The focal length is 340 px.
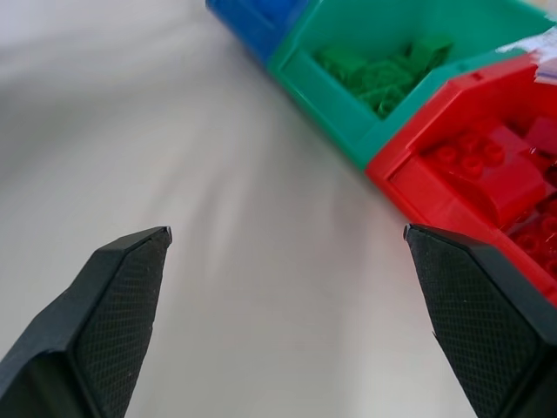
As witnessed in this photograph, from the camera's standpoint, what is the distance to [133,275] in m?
0.073

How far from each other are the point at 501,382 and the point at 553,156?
22.0 centimetres

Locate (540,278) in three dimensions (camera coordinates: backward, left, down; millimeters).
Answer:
(-149, -117, 31)

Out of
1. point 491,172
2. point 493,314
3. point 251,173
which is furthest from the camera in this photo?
point 251,173

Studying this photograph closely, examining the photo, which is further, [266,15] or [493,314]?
[266,15]

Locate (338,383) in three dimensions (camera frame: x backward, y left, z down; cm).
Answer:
(-15.5, -3.0, 8.0)

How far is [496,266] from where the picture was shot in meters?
0.068

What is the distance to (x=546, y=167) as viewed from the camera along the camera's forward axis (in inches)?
7.99

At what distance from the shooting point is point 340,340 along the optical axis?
0.548 ft

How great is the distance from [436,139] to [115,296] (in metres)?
0.186

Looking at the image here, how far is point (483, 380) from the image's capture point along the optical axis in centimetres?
6.7

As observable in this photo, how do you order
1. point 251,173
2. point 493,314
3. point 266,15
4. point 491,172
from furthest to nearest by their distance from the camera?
point 266,15 → point 251,173 → point 491,172 → point 493,314

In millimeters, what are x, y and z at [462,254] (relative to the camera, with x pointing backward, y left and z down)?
(-74, -41, 10)

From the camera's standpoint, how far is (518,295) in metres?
0.062

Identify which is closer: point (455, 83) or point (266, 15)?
point (455, 83)

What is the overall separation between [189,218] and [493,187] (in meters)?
0.166

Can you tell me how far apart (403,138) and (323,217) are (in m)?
0.064

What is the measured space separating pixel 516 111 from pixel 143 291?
0.253 m

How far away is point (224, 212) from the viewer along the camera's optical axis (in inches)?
8.30

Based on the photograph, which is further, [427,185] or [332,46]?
[332,46]

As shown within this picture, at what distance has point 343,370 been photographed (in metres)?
0.159

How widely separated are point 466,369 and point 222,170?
0.611 feet

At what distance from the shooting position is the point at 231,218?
209 millimetres
